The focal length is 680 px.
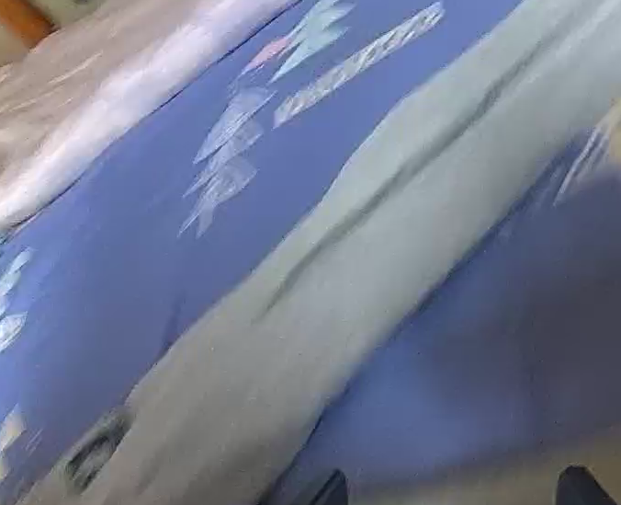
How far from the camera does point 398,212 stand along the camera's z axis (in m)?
0.355

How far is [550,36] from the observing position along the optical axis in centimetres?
38.5

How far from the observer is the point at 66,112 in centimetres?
117.7

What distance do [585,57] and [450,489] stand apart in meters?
0.259

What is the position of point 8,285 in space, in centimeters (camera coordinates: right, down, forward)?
(-46.9, 3.9, 98.9)

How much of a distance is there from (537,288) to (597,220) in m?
0.041

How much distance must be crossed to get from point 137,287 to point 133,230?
0.119 meters

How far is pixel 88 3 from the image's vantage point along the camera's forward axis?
7.440ft

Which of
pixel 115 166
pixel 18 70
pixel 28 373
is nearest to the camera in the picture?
pixel 28 373

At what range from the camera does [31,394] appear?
2.121 ft

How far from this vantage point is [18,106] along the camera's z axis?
144.2 cm

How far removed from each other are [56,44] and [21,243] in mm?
840

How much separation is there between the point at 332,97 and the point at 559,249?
1.065 feet

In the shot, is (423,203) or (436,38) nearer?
(423,203)

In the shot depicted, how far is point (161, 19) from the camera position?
107.9 cm

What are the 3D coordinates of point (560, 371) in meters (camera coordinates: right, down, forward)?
(0.093, 0.044, 0.242)

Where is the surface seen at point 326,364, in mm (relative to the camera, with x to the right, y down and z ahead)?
(7, 53, 326)

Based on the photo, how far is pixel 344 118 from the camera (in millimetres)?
526

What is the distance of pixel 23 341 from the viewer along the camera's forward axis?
764 millimetres

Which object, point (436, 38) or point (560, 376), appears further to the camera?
point (436, 38)

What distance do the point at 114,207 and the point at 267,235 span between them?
1.264 ft

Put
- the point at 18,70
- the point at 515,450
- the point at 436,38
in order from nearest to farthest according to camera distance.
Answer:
the point at 515,450
the point at 436,38
the point at 18,70

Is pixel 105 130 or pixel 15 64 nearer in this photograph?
pixel 105 130
